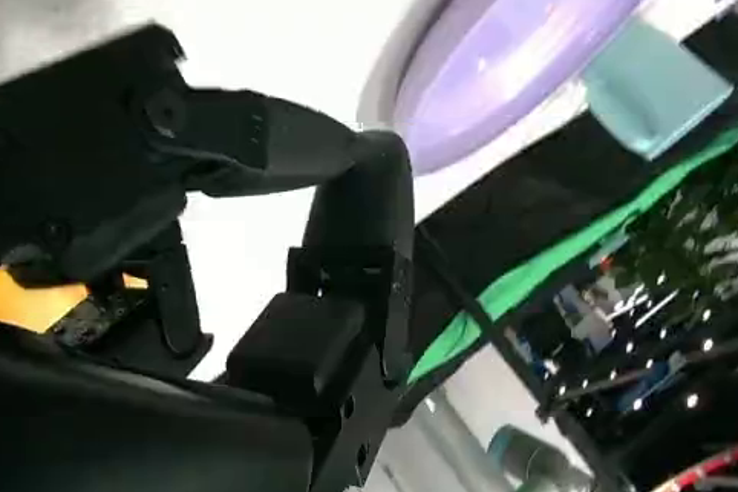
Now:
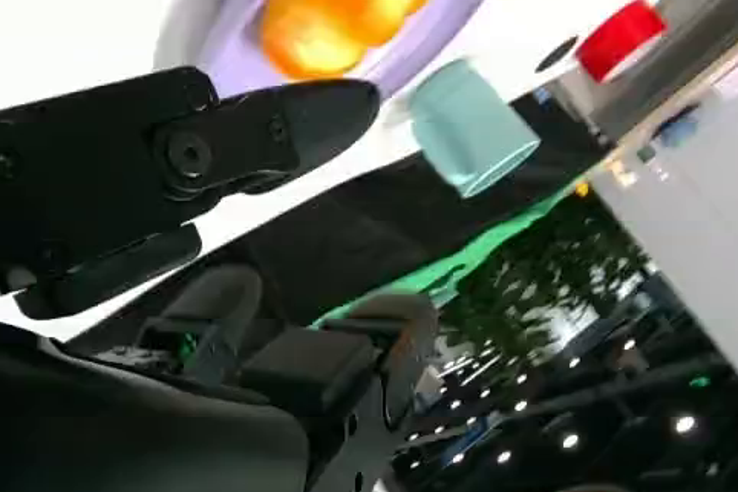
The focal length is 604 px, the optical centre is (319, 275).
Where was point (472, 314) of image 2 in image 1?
[643, 253]
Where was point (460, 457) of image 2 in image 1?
[640, 403]
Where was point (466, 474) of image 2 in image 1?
[649, 421]
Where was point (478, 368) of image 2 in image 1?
[652, 307]
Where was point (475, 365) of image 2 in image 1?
[648, 304]
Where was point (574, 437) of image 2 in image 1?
out of view
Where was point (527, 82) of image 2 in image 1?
[706, 13]
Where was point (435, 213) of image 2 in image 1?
[603, 162]
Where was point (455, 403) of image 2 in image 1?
[629, 346]
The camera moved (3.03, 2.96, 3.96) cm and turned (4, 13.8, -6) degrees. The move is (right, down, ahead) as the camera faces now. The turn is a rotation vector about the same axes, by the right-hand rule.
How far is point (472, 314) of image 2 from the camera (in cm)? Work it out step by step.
Same point in image 1: (643, 253)
Lens distortion: small
Without the rotation = (643, 253) rotated by (-4, -13.8, 6) degrees = (473, 319)
Shift in y = 319 − 314 = 5 px, too small to triangulate
Depth ≈ 466.8 cm
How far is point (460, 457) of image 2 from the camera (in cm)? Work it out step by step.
Same point in image 1: (640, 403)
Lens distortion: small
Without the rotation = (640, 403) rotated by (-4, -13.8, 6) degrees = (460, 458)
Shift in y = 458 − 457 = 1 px, too small to triangulate
Depth ≈ 532.3 cm
